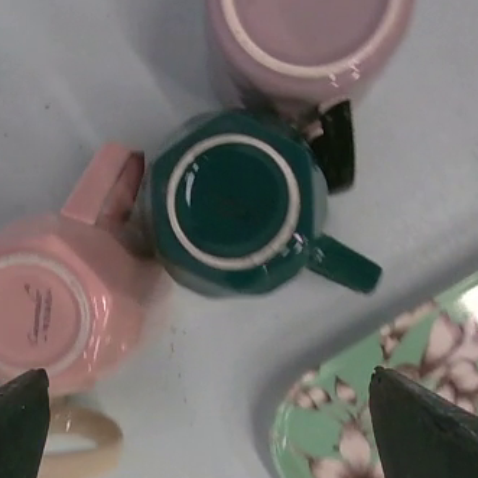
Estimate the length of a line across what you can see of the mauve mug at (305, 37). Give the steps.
Actual size ≈ 7.2 cm
Edges: (215, 37), (402, 37)
Size in the image = 402 − 215 = 187 px
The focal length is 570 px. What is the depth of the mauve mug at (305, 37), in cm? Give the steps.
Depth = focal length × actual size ÷ size in the image = 570 × 7.2 ÷ 187 = 21.9 cm
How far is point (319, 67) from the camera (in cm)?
21.6
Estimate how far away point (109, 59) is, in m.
0.300
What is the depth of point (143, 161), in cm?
28.9
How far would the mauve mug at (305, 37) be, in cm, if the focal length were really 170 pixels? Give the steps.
Depth = focal length × actual size ÷ size in the image = 170 × 7.2 ÷ 187 = 6.5 cm
